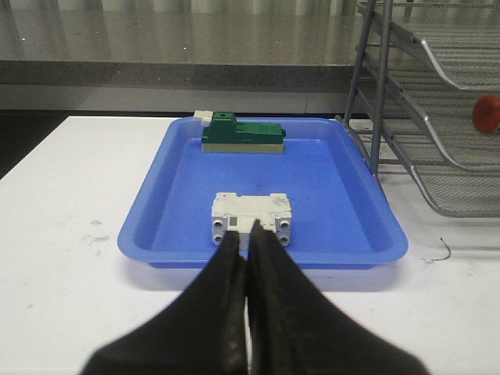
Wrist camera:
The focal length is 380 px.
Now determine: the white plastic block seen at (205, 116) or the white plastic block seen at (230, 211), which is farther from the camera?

the white plastic block seen at (205, 116)

